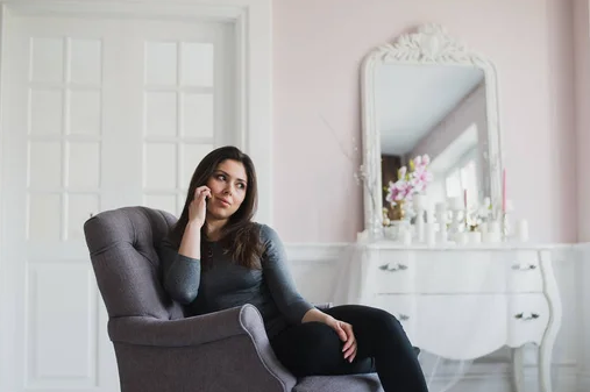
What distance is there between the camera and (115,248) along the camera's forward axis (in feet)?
7.25

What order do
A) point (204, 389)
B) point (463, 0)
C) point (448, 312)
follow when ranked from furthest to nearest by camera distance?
point (463, 0) → point (448, 312) → point (204, 389)

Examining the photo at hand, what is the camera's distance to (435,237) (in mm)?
3836

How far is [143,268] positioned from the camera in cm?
228

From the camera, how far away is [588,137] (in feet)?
13.1

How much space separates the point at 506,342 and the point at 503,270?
315 millimetres

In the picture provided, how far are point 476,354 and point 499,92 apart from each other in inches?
54.0

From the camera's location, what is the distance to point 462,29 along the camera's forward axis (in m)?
4.06

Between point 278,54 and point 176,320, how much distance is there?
2.11m

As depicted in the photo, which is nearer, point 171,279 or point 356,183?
point 171,279

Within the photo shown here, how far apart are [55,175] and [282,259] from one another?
6.01ft

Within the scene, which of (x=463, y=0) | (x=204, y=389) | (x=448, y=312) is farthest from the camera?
(x=463, y=0)

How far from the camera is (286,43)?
3.93m

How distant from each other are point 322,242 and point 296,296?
1.53m

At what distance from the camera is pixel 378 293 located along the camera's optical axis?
3432 millimetres

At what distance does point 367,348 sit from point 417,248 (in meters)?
1.40

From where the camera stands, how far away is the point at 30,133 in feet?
12.6

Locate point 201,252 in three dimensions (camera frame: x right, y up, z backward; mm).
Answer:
(-281, -172, -2416)

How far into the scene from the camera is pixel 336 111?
3941 mm

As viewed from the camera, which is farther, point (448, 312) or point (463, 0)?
point (463, 0)

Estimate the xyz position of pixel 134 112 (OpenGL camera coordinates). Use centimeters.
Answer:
(-78, 41, -388)

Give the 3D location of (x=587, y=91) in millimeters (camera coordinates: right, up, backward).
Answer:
(1463, 525, -4005)

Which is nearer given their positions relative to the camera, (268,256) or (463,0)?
(268,256)
